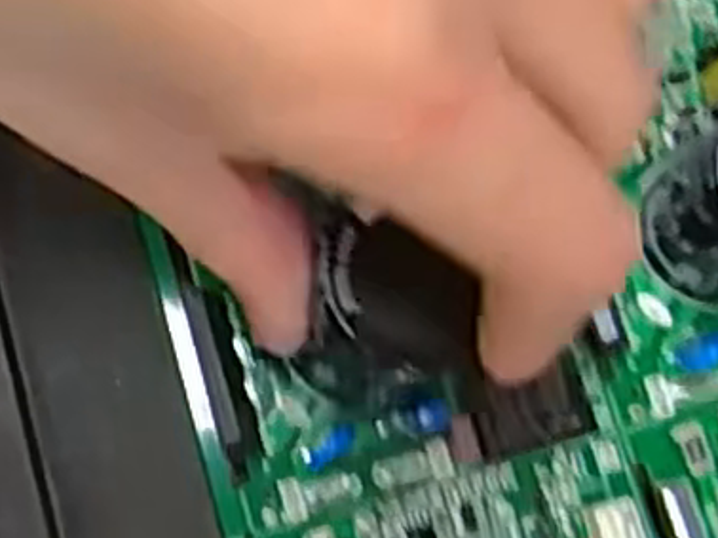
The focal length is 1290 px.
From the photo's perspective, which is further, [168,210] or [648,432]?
[648,432]

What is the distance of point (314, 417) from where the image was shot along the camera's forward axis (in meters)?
0.241

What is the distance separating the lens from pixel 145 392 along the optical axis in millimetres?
238

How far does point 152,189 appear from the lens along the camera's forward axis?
0.181m

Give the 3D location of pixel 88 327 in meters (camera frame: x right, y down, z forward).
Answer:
(-0.051, 0.011, 0.240)

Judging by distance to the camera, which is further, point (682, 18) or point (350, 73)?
point (682, 18)

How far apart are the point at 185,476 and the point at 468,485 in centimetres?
5.1

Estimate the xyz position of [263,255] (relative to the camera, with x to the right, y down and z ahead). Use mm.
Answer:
(-14, -2, 195)

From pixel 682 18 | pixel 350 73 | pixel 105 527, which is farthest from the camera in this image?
pixel 682 18

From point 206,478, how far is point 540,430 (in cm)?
6.0

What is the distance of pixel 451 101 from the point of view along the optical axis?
0.446 feet

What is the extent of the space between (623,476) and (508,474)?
2.1 centimetres

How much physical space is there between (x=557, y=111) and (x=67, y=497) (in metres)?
0.125

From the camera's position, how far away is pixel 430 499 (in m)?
0.238

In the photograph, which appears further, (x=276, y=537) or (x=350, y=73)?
(x=276, y=537)

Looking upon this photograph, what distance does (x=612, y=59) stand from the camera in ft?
0.532

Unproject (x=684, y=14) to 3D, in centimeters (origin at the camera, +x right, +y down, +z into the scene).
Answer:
(6.4, -5.0, 26.1)

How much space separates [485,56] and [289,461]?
0.385ft

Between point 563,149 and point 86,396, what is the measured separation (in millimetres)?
118

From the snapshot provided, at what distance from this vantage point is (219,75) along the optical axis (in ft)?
0.434

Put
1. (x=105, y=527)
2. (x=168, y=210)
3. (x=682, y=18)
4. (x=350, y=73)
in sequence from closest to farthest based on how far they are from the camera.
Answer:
(x=350, y=73)
(x=168, y=210)
(x=105, y=527)
(x=682, y=18)

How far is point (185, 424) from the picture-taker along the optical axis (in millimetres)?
238

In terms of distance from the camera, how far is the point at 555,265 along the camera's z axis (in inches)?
6.22
